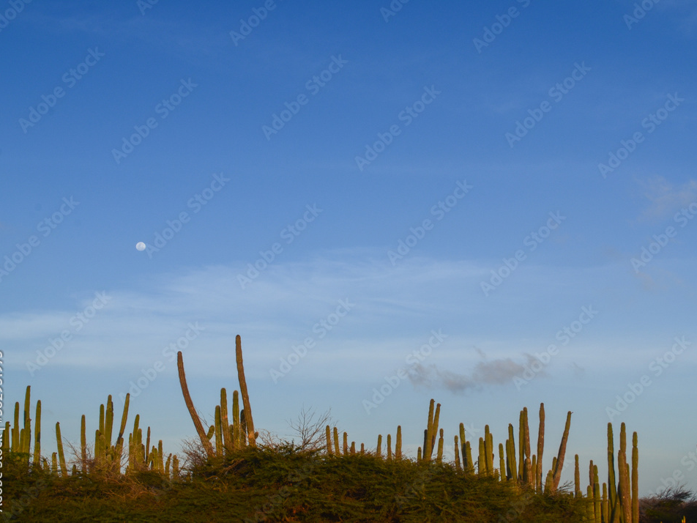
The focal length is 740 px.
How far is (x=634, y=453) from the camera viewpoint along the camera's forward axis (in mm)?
22312

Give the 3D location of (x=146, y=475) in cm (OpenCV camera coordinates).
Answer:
(-530, 562, 1932)

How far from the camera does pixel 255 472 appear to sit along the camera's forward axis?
16588 millimetres

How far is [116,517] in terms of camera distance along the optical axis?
15512 millimetres

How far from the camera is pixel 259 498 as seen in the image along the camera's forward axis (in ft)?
52.1

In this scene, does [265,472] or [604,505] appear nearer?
[265,472]

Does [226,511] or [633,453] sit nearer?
[226,511]

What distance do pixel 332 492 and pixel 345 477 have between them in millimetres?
455

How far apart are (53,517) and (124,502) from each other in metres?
1.52

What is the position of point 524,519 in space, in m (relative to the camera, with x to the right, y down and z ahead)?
(4.00, 5.87, 16.77)

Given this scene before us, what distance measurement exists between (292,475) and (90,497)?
575cm

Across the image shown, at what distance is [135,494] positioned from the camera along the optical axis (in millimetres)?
17503

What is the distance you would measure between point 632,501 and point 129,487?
1454 cm

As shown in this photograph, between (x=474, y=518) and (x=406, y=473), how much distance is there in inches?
68.9

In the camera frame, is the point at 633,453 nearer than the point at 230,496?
No

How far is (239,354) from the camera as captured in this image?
1929 centimetres

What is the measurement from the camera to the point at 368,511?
1579 centimetres

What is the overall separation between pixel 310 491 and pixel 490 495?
13.8 feet

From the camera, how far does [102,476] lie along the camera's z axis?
1883cm

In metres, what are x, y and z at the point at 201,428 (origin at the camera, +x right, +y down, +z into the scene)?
(-3.81, 4.33, 19.15)

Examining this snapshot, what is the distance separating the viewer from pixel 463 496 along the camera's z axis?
1657 centimetres
